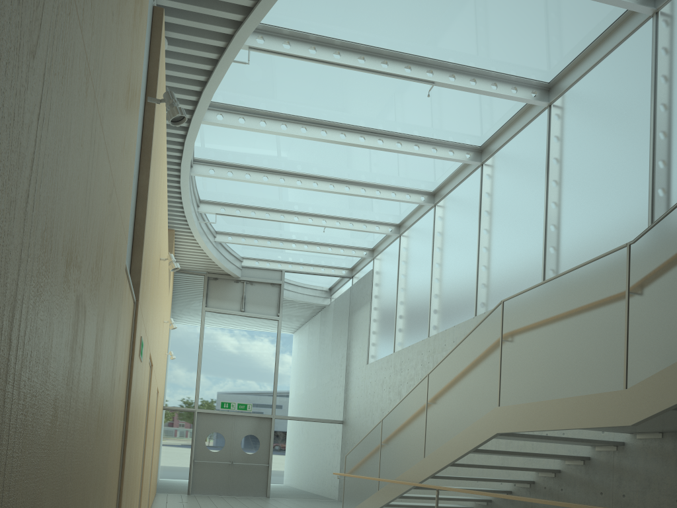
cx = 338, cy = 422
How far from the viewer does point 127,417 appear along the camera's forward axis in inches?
145

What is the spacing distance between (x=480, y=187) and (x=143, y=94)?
664 centimetres

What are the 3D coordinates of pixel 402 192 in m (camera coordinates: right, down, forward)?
(1.21, -4.31, 10.53)

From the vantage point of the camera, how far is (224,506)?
11.5 m

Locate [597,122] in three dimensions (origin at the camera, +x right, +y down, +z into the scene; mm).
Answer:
(3016, -3487, 6528)

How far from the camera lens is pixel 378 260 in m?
13.6

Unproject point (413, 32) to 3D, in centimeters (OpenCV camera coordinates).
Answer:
(85, -444, 640)

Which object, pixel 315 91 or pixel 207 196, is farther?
pixel 207 196

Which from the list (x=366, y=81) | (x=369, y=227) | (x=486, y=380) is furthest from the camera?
(x=369, y=227)

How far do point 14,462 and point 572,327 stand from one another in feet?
13.5

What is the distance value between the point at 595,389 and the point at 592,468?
242cm

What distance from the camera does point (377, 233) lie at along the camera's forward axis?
1287 cm

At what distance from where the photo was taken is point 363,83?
7.34m

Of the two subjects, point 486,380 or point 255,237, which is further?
point 255,237

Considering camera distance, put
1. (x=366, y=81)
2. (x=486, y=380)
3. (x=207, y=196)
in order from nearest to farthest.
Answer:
(x=486, y=380)
(x=366, y=81)
(x=207, y=196)

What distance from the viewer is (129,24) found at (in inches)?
86.2

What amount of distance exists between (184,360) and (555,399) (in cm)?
1138

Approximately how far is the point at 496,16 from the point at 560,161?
1.86 metres

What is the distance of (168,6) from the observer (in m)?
5.36

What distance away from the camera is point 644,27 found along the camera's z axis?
19.5 ft

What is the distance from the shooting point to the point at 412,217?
11.7 meters

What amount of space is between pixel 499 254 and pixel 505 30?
9.32ft

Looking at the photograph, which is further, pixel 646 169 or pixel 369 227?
pixel 369 227
